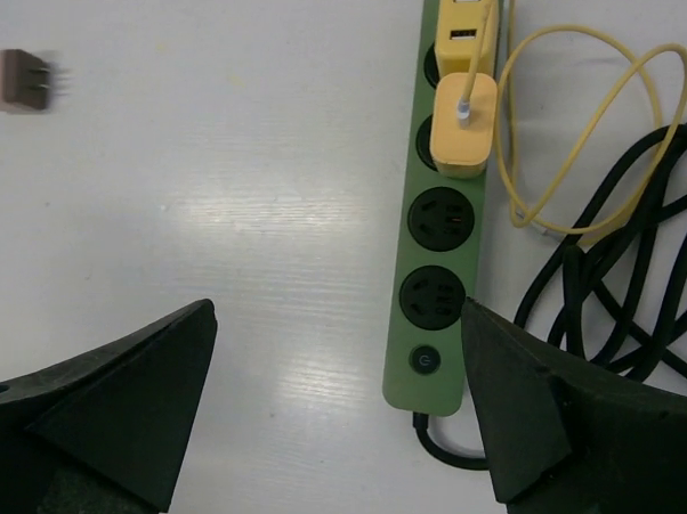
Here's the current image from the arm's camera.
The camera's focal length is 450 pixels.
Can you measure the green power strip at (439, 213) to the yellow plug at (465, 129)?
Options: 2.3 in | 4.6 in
2.3 in
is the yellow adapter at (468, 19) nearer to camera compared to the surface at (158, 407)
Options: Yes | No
No
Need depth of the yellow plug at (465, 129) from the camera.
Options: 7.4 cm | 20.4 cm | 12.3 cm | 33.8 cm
20.4 cm
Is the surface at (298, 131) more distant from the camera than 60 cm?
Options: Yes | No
No
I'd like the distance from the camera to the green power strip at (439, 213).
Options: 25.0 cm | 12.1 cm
25.0 cm
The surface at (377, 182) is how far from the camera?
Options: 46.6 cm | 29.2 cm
29.2 cm
